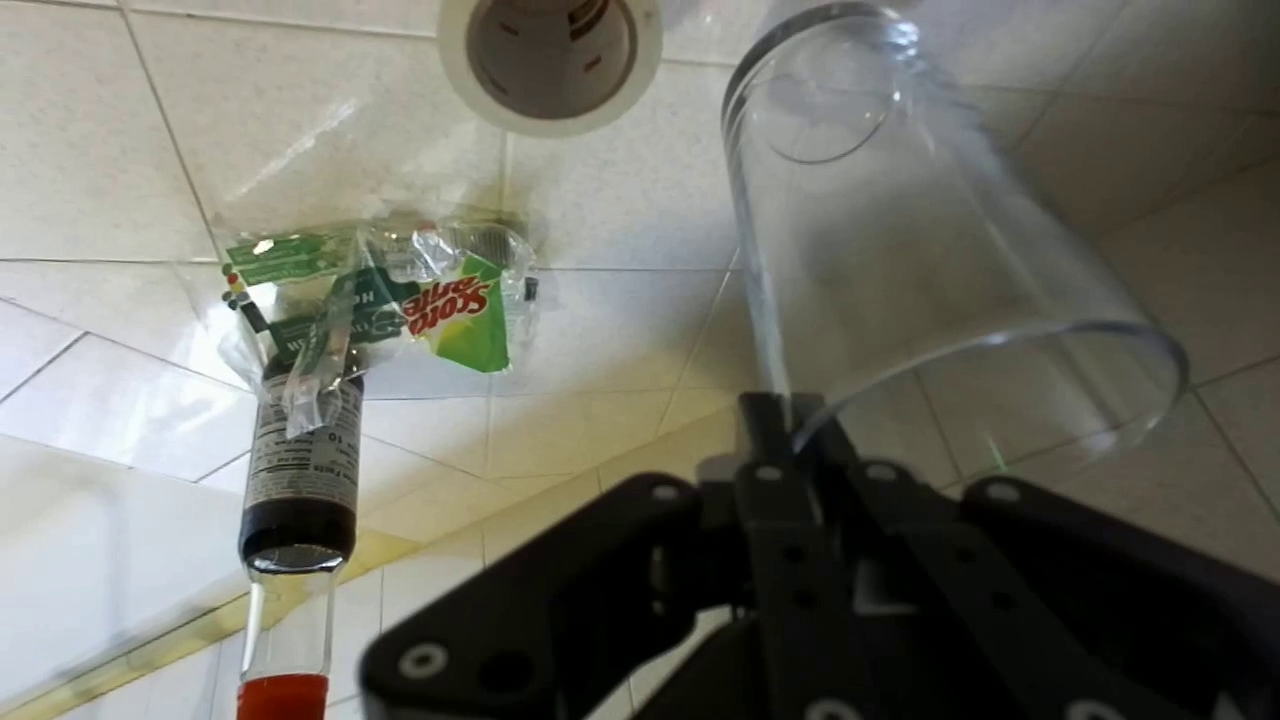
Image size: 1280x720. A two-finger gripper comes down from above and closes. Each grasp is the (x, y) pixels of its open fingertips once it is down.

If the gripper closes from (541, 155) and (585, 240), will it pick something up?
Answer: No

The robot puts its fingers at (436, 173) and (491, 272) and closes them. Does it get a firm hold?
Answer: No

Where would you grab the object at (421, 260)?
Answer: [[312, 289], [380, 379]]

